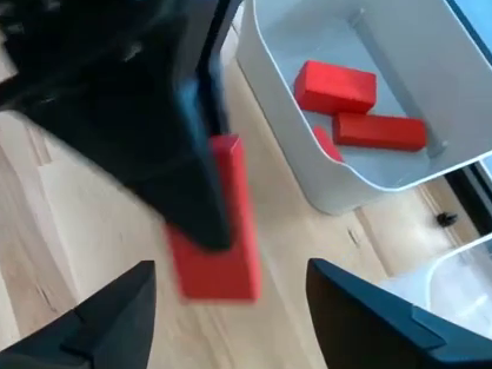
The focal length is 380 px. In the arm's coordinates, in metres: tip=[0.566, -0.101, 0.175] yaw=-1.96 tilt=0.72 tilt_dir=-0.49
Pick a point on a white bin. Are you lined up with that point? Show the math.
White bin: pixel (397, 37)
Going straight down, the gripper lands at: (191, 318)
Offset right in the picture ≈ 0.171 m
Offset up in the picture ≈ 0.232 m
Picture right, in the arm's axes = (cos(yaw), sin(yaw)) = (cos(-1.96), sin(-1.96)) = (-0.379, -0.925)
Picture up, in the arm's axes = (-sin(yaw), cos(yaw)) = (0.925, -0.379)
Move = offset right × picture right + offset up × picture up = 0.171 × (-0.379, -0.925) + 0.232 × (0.925, -0.379) = (0.150, -0.246) m
Target = tip + move = (0.566, -0.101) + (0.150, -0.246) = (0.716, -0.347) m
Length of the move = √(0.150² + (-0.246)²) = 0.288 m
Lined up (within 0.02 m)? 0.288 ≥ 0.02, so no
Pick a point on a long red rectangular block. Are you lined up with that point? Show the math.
Long red rectangular block: pixel (360, 131)
Going straight down, the gripper lands at: (191, 318)
Offset right in the picture ≈ 0.137 m
Offset up in the picture ≈ 0.150 m
Picture right, in the arm's axes = (cos(yaw), sin(yaw)) = (cos(-1.96), sin(-1.96)) = (-0.379, -0.925)
Picture up, in the arm's axes = (-sin(yaw), cos(yaw)) = (0.925, -0.379)
Move = offset right × picture right + offset up × picture up = 0.137 × (-0.379, -0.925) + 0.150 × (0.925, -0.379) = (0.087, -0.184) m
Target = tip + move = (0.566, -0.101) + (0.087, -0.184) = (0.653, -0.285) m
Length of the move = √(0.087² + (-0.184)²) = 0.204 m
Lined up (within 0.02 m)? 0.204 ≥ 0.02, so no
